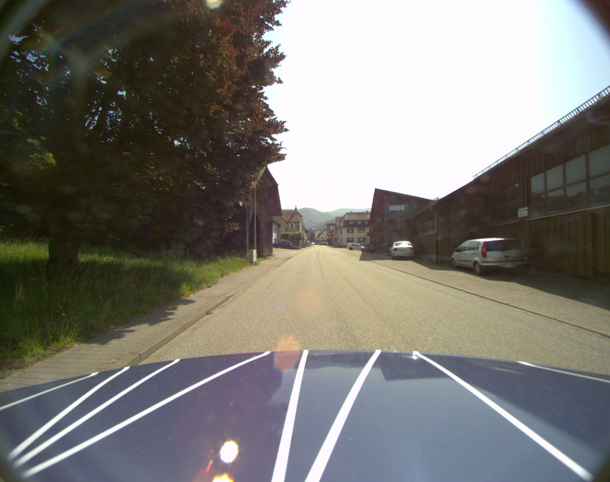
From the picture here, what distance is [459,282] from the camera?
8521 millimetres

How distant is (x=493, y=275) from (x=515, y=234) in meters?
2.52

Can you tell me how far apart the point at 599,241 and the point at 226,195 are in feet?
36.9

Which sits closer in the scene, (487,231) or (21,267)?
(21,267)

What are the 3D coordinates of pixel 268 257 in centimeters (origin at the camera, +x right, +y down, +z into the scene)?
(-369, 136, 2124)

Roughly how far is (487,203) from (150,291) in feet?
57.3

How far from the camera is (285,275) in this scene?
421 inches

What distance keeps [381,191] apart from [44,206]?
22789mm

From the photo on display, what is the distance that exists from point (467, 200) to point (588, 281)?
7714mm

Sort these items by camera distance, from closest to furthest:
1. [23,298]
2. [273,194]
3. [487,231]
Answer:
[23,298], [487,231], [273,194]

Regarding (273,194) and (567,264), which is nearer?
(567,264)

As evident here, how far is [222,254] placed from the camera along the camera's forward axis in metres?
14.7

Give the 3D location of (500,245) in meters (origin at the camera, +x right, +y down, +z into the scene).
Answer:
(7.91, 0.08, 8.70)

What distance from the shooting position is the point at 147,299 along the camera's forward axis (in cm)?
476

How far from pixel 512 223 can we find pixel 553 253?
2804 millimetres

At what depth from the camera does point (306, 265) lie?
15.1 m

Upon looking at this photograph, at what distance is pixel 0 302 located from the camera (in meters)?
3.74

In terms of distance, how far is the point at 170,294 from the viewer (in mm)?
5646

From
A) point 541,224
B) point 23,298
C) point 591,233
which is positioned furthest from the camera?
point 541,224

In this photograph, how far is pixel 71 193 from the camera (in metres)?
4.36

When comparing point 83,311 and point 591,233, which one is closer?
point 83,311

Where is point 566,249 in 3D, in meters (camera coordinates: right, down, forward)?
(9.35, 0.23, 7.68)

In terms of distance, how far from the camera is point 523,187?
9.70m
